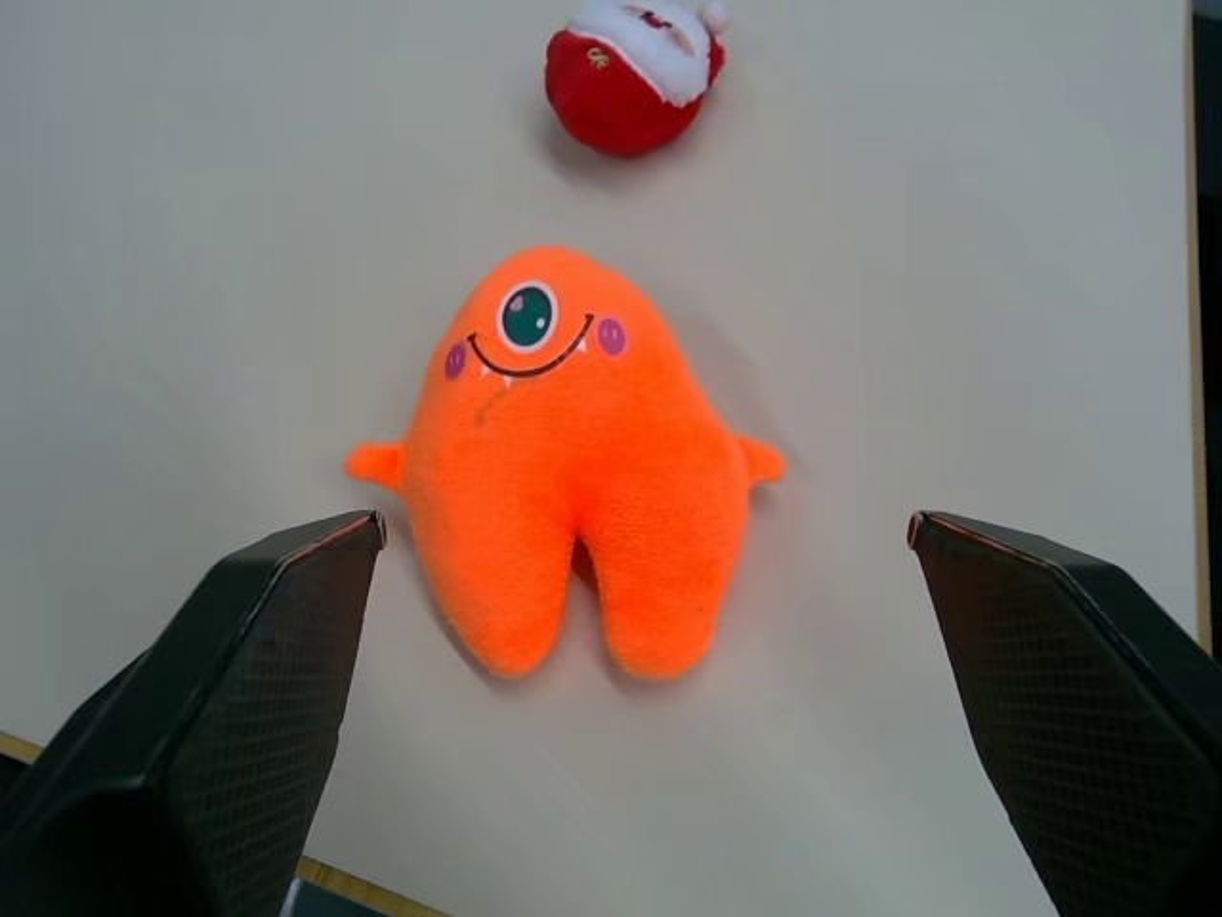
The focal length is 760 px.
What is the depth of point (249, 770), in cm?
6.5
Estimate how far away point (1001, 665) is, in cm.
8.0
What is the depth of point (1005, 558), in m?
0.08
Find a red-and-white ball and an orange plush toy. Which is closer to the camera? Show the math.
Red-and-white ball: pixel (631, 77), depth ≈ 25.0 cm
Orange plush toy: pixel (568, 478), depth ≈ 19.6 cm
Compare the depths: 19.6 < 25.0
Closer to the camera: orange plush toy
